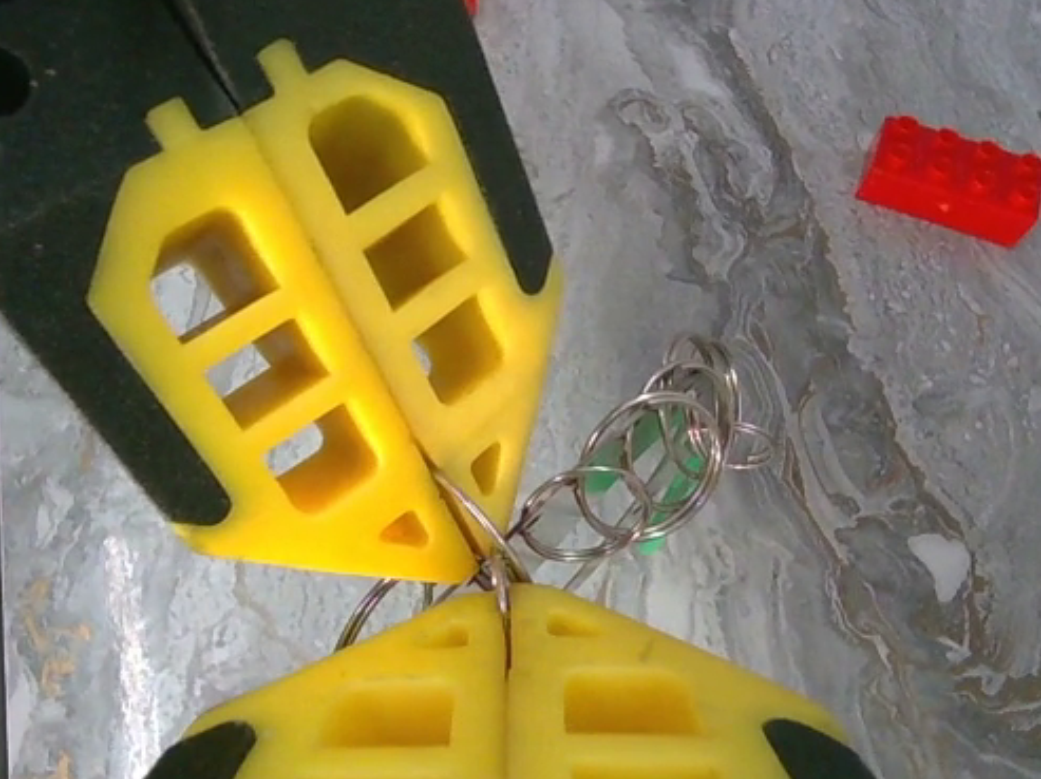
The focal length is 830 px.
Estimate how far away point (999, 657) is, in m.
0.252
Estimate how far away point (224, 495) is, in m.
0.080
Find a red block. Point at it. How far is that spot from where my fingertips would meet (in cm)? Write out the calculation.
Where the fingertips would meet: at (508, 631), depth: about 9.3 cm
Red block: at (949, 180), depth: about 31.8 cm
Ahead = object depth - fingertip depth = 31.8 - 9.3 = 22.5 cm
Right of the fingertips: about 17.3 cm
Down from the fingertips: about -8.9 cm
Straight-line distance = sqrt(ahead^2 + right^2 + down^2) = sqrt(22.5^2 + 17.3^2 + (-8.9)^2) = 29.7 cm
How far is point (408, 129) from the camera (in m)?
0.083
